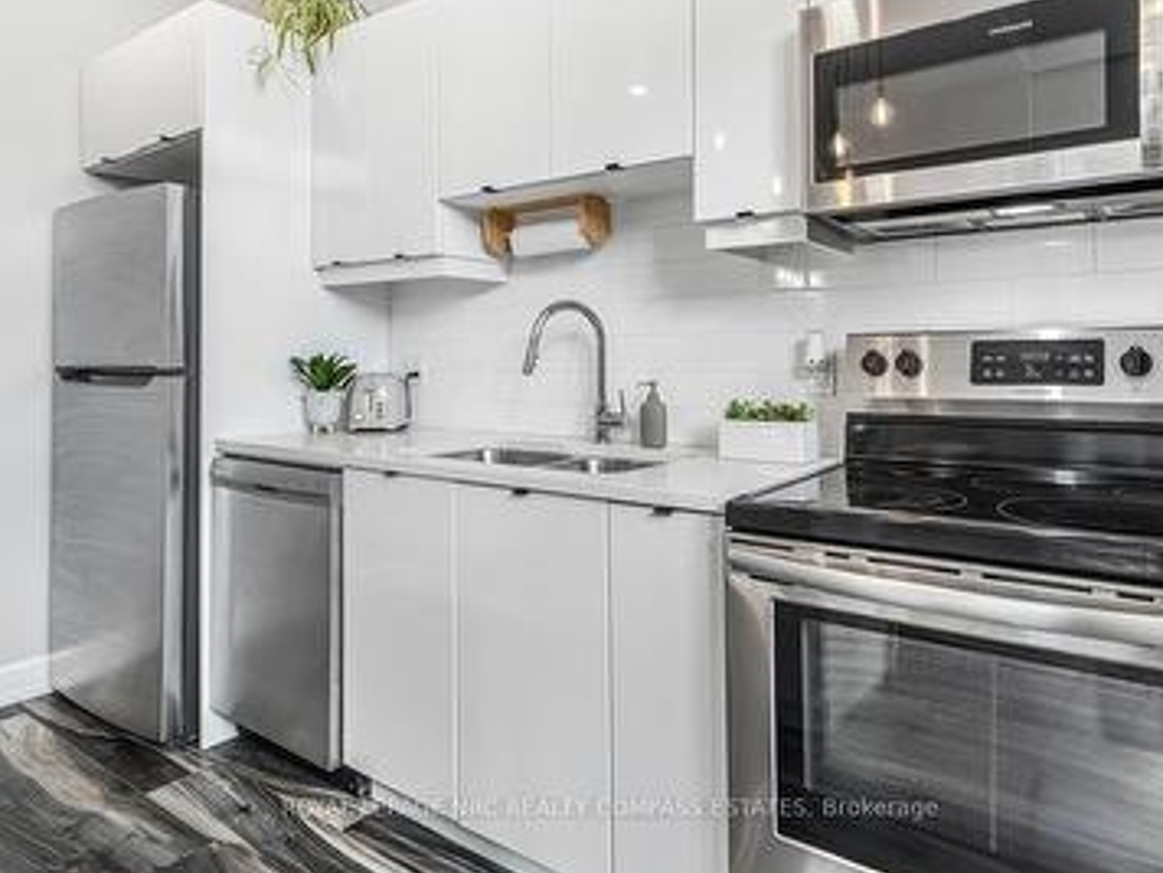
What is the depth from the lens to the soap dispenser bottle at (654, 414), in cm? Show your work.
Edges: (653, 381), (653, 449)
Actual size parallel to the image plane ≈ 18.4 cm
Apparent size = 449 - 381 = 68 px
Focal length ≈ 810 px
Distance = focal length × actual size / apparent size = 810 × 18.4 / 68 = 219.2 cm
